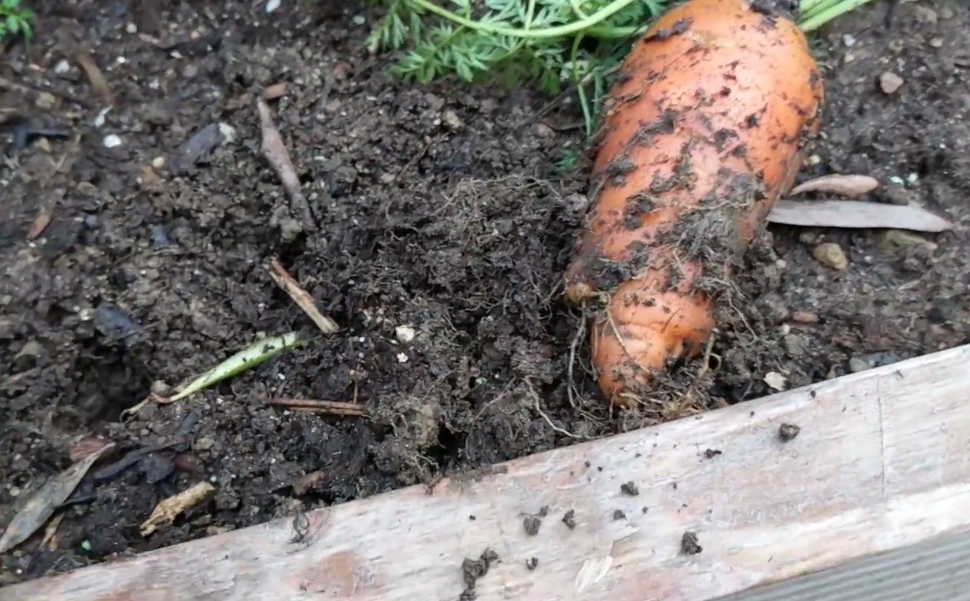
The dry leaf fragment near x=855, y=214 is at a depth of 406 mm.
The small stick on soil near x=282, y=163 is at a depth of 421 mm.
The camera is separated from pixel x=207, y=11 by 447 mm.
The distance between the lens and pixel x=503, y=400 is 370 mm.
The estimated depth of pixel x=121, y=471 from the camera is 386 mm.
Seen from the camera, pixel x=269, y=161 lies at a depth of 422 mm.
